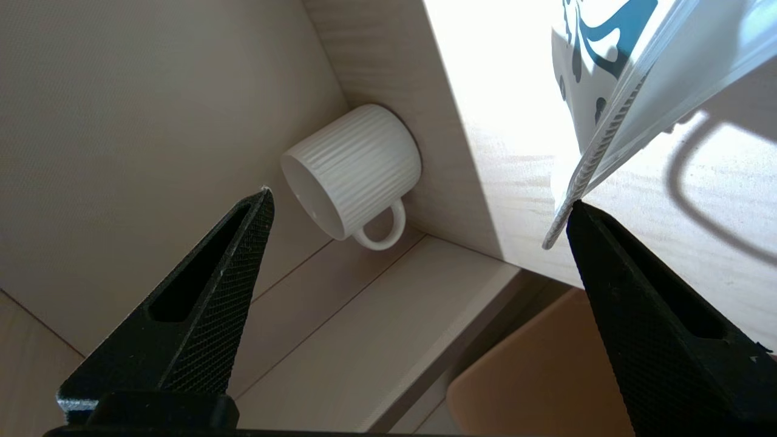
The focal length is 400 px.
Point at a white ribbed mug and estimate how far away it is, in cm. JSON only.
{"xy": [352, 173], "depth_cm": 32.0}
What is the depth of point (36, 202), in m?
0.276
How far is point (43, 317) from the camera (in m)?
0.289
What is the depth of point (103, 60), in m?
0.281
